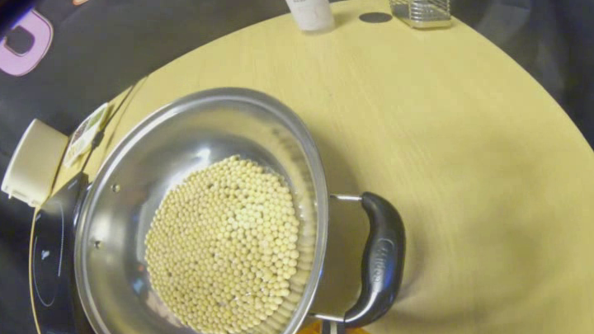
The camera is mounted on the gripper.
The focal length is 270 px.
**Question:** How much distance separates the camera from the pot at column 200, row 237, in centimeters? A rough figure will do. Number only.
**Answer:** 24

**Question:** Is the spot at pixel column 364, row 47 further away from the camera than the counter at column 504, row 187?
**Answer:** yes

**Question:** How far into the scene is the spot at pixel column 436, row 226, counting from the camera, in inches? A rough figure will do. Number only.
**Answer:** 7

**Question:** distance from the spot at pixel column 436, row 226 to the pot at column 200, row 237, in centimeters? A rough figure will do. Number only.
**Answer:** 22

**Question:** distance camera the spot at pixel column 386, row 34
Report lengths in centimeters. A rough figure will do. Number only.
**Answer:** 35

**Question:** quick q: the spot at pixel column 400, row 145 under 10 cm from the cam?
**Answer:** no

